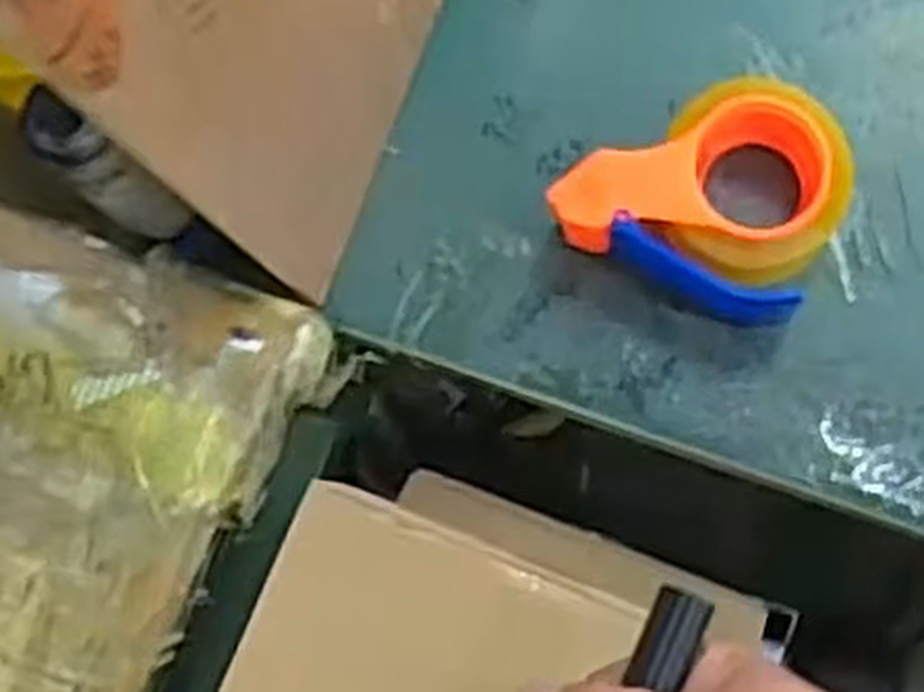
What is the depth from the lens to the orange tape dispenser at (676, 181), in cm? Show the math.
Opposite edges: (556, 179), (800, 303)
Real size across the view ~ 15.7 cm
Size in the image = sqrt((800 - 556)**2 + (303 - 179)**2) = 274 px
Focal length ~ 1300 px
Depth = focal length * real size / size in the image = 1300 * 15.7 / 274 = 74.5 cm
